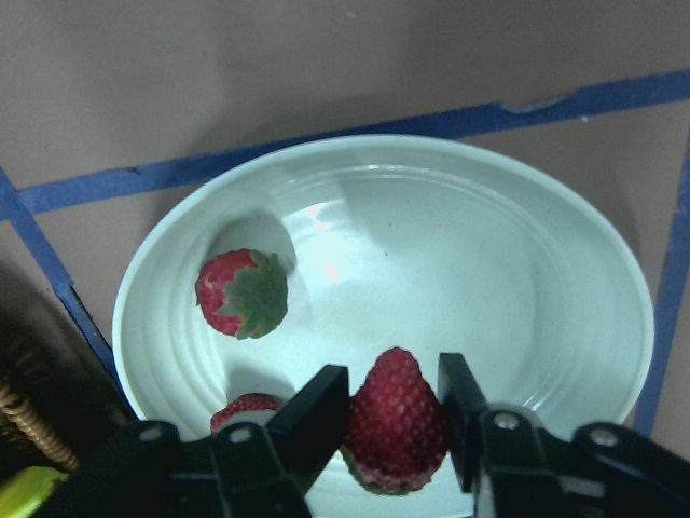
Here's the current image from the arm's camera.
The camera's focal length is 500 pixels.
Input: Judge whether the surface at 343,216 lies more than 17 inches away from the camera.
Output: no
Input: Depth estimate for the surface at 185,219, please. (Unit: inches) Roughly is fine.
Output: 6
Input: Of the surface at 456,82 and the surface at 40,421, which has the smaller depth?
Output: surface at 456,82
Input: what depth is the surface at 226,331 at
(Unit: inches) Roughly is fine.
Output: 7
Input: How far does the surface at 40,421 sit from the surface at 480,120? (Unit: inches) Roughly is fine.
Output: 8
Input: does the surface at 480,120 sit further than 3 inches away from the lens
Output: yes
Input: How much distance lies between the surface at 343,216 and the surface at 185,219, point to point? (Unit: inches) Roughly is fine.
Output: 2
